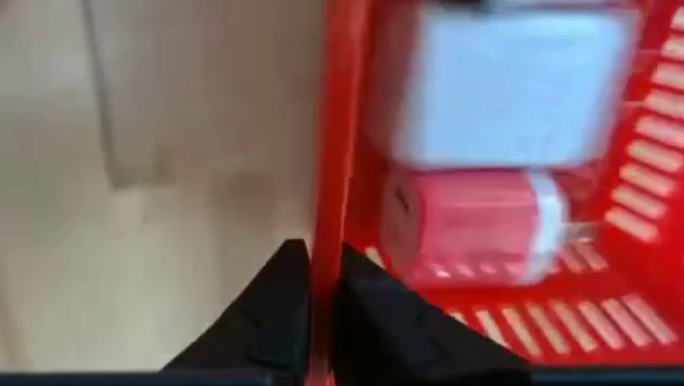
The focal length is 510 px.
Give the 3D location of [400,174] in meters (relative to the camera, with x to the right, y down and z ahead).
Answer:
(0.014, -0.005, 0.132)

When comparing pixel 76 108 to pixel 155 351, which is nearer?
pixel 76 108

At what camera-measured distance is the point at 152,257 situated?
0.138 meters

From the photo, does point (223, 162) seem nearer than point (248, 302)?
No

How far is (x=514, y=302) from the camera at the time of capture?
147mm

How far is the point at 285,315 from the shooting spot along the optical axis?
2.82 inches

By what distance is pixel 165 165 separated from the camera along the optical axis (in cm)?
13.1

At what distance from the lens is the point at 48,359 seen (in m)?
0.139

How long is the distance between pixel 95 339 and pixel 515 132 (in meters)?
0.125

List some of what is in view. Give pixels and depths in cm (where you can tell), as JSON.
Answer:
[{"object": "pink block", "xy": [477, 220], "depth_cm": 12.7}, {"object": "white block", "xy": [498, 86], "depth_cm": 11.9}, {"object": "red tray", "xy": [329, 184]}]

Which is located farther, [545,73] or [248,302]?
[545,73]

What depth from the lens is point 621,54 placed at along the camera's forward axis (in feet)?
0.410

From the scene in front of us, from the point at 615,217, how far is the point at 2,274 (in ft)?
0.583

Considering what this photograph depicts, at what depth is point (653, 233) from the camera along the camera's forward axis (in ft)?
0.528

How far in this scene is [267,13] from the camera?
12.7 centimetres

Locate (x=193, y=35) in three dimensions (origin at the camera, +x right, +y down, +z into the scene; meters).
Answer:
(-0.037, -0.039, 0.124)

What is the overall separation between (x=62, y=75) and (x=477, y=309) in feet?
0.400

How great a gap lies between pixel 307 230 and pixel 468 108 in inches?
2.21
